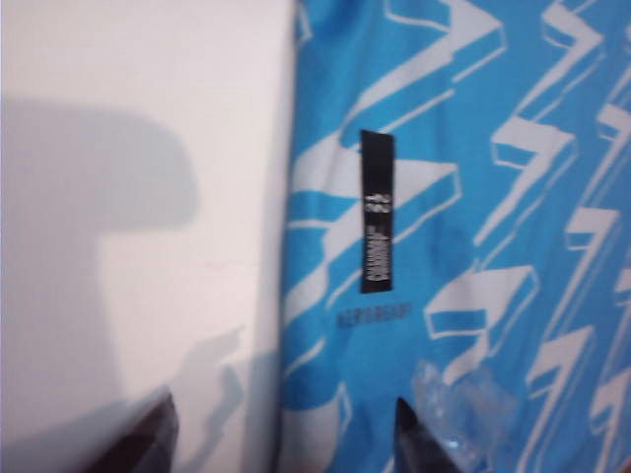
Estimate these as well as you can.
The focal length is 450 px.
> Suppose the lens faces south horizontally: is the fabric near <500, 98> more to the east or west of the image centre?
west
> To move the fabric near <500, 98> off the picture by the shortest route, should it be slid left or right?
right
